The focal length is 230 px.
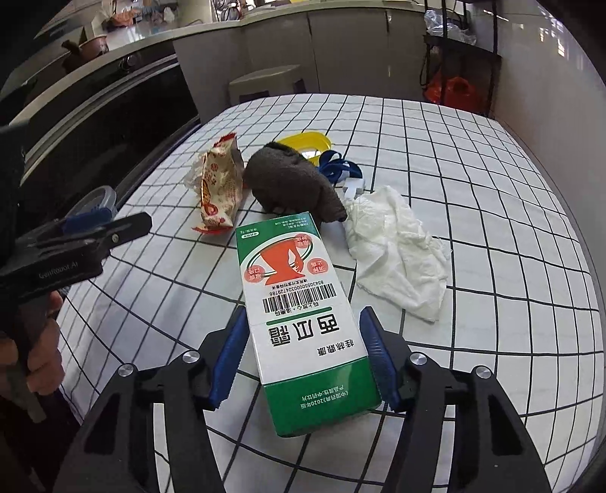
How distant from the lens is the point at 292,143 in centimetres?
27.9

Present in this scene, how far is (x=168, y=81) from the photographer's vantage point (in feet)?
1.710

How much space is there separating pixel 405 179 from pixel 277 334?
0.207 meters

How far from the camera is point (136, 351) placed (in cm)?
15.0

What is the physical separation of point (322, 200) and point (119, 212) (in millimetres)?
355

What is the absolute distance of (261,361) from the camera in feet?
0.309

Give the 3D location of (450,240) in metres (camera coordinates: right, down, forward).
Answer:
(0.124, -0.016, 0.170)

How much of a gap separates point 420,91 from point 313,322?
1.168 m

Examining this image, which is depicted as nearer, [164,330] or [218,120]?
[164,330]

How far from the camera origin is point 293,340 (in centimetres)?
10.0

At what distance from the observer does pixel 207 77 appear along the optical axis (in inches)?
26.64

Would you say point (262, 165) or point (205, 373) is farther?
point (262, 165)

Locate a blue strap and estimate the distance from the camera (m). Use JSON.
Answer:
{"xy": [341, 167], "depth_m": 0.223}

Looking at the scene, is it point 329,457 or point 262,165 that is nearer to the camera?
point 329,457

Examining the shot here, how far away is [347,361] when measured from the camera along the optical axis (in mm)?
95

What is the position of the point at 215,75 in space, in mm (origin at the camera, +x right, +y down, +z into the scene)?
(-382, -785, 708)

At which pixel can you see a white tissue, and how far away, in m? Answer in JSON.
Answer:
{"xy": [397, 246], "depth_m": 0.155}

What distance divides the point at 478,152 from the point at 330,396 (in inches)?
14.32

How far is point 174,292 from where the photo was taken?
0.181 m
